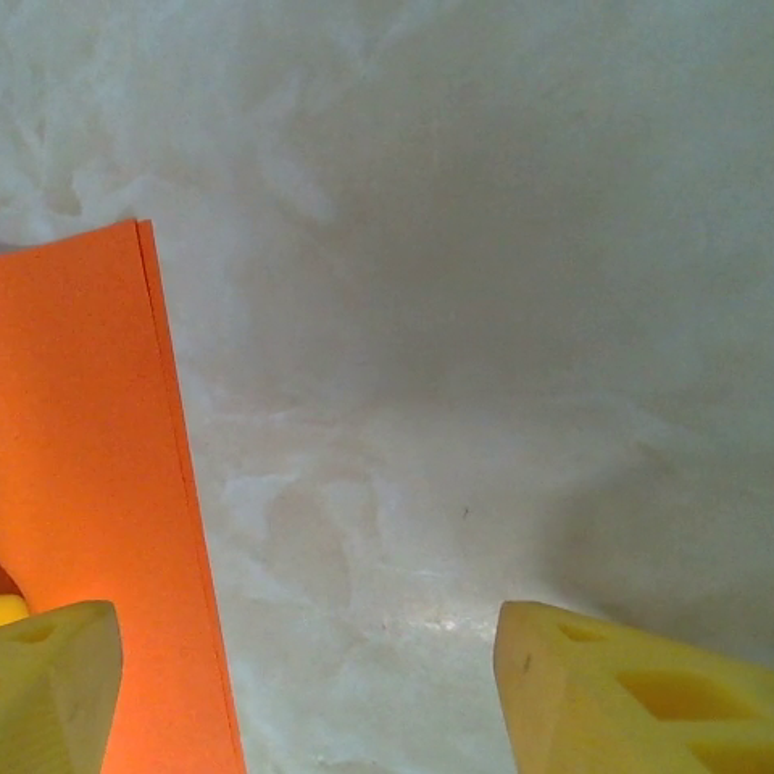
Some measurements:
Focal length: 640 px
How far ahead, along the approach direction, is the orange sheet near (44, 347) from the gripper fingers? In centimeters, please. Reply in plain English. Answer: 8.7 cm in the pointing direction.
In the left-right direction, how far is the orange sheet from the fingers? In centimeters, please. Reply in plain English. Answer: 6.9 cm to the left, approximately.
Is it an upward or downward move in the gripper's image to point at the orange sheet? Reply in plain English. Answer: In the picture, up.
